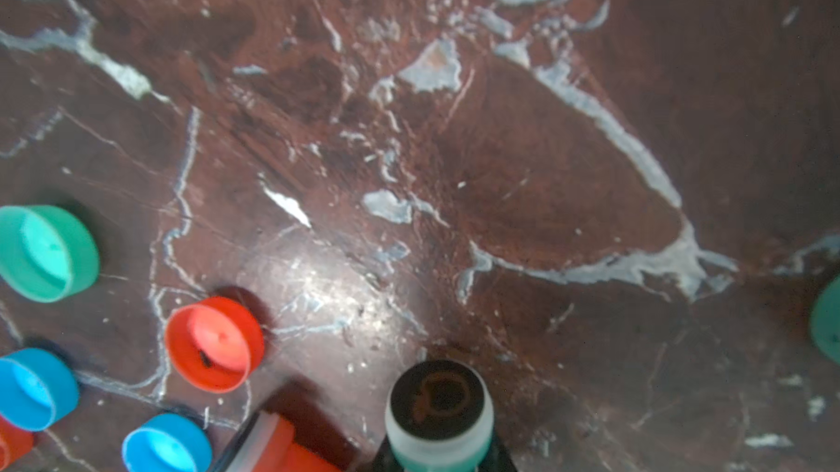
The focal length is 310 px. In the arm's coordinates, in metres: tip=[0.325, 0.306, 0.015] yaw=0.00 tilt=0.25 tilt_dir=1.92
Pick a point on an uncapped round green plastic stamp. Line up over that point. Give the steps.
Uncapped round green plastic stamp: at (439, 440)
Where the gripper would land: (441, 443)
Gap right in the image: about 0.001 m
Gap up in the image: about 0.020 m
Image right, in the arm's axes = (cos(yaw), sin(yaw)) = (cos(0.00), sin(0.00)) = (1.000, 0.000)
Image up, in the arm's axes = (-sin(yaw), cos(yaw)) = (0.000, 1.000)
Move = gap right * image right + gap up * image up = 0.001 * (1.000, 0.000) + 0.020 * (0.000, 1.000) = (0.001, 0.020) m
Target = tip + move = (0.325, 0.306) + (0.001, 0.020) = (0.326, 0.326) m
Length of the move = sqrt(0.001^2 + 0.020^2) = 0.02002 m
Lined up to begin with (within 0.02 m)? 0.02002 >= 0.02, so no
